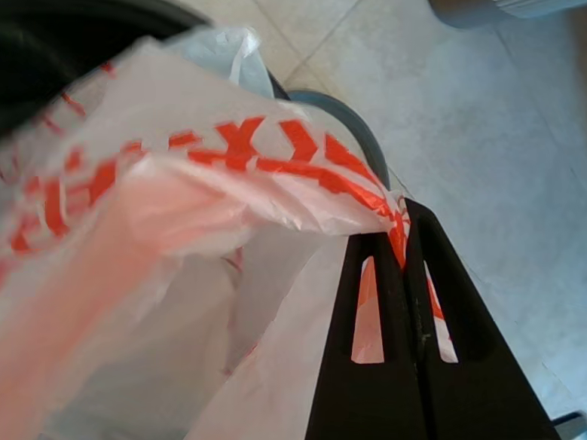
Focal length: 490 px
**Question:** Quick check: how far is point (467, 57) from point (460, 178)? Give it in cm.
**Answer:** Roughly 17 centimeters.

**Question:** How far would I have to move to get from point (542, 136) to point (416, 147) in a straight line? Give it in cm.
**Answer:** Just about 26 centimeters.

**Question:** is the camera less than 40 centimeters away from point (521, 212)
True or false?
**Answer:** False

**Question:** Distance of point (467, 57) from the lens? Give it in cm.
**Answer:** The camera is 69 centimeters from point (467, 57).

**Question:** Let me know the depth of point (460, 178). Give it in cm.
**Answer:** 70 centimeters, roughly.

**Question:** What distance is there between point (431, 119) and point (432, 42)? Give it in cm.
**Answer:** About 11 centimeters, straight-line.

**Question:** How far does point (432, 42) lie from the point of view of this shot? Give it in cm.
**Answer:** 69 centimeters or so.

